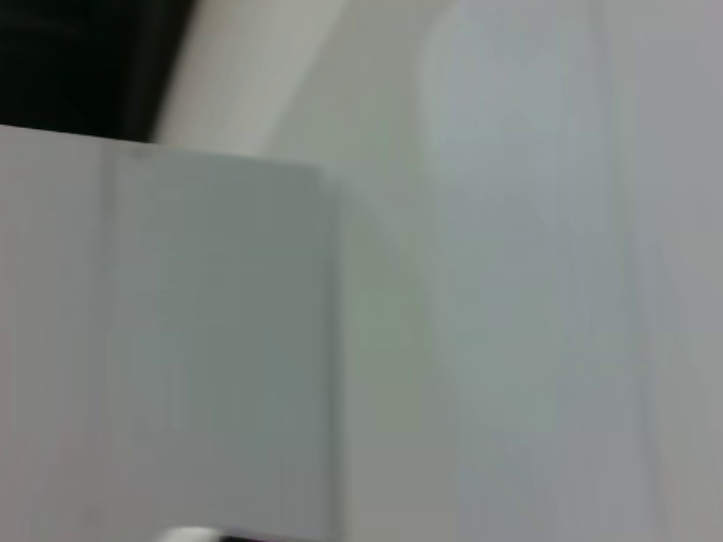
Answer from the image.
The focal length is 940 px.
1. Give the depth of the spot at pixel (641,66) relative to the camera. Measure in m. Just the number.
0.741
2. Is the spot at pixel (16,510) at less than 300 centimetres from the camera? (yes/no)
yes
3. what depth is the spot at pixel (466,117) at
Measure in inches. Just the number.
39.8
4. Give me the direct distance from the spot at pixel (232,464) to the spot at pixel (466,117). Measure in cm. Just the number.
61.0
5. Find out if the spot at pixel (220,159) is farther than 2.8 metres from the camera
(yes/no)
no
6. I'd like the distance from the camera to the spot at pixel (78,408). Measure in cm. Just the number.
130.4
